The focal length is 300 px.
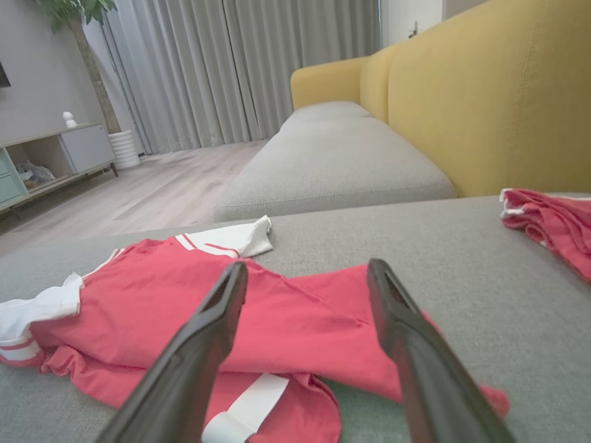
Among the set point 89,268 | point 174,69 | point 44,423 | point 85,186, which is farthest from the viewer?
point 174,69

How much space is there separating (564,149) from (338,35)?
3276 mm

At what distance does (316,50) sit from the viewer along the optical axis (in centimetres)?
332.2

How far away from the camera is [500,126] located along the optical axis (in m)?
0.54

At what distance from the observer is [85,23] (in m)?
2.90

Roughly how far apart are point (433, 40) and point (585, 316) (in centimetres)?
89.0

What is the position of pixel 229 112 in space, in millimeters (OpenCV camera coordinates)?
(-760, -1259, 3655)

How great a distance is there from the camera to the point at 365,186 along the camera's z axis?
64.1 cm

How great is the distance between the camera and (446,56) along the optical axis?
745mm

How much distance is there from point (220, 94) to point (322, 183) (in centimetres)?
334.4

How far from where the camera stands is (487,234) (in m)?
0.32

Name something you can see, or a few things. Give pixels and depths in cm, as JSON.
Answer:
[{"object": "garment", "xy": [155, 307], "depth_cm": 25.2}]

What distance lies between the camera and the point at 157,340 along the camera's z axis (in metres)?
0.21

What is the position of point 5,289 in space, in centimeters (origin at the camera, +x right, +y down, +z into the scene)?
(-37.0, 8.6, 37.7)

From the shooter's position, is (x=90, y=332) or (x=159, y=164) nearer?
(x=90, y=332)

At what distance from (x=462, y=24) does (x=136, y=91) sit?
3860mm

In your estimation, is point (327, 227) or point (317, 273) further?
point (327, 227)

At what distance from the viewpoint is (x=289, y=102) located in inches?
139.53
